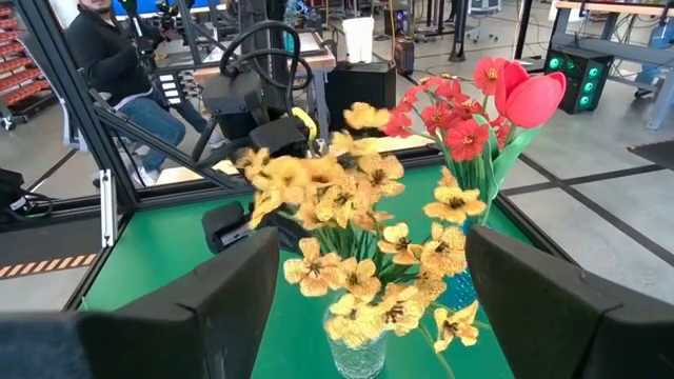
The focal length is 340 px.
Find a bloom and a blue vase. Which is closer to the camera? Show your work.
Bloom: pixel (528, 98), depth ≈ 26.0 cm
Blue vase: pixel (459, 296), depth ≈ 44.4 cm
Comparison: 26.0 < 44.4
Closer to the camera: bloom
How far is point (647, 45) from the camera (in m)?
2.74
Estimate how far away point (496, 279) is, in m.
0.09
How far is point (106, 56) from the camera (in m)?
1.73
